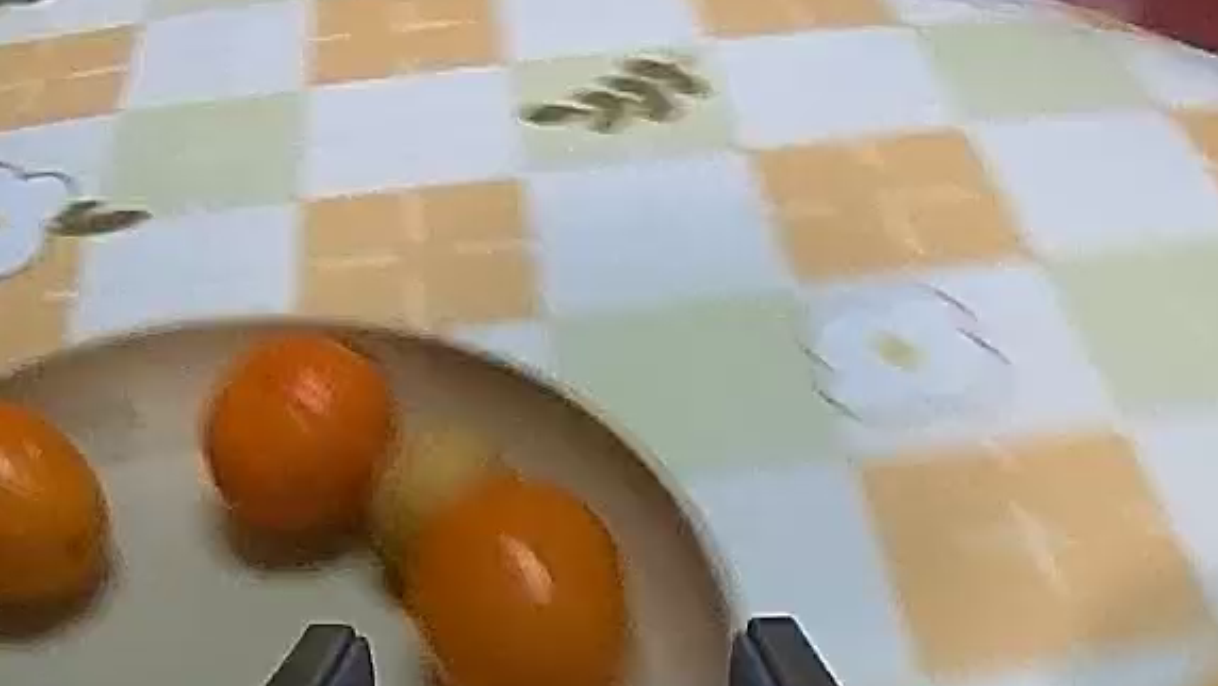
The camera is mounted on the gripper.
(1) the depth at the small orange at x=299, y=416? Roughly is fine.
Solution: 28 centimeters
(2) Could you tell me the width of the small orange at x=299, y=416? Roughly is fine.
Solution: 3 centimeters
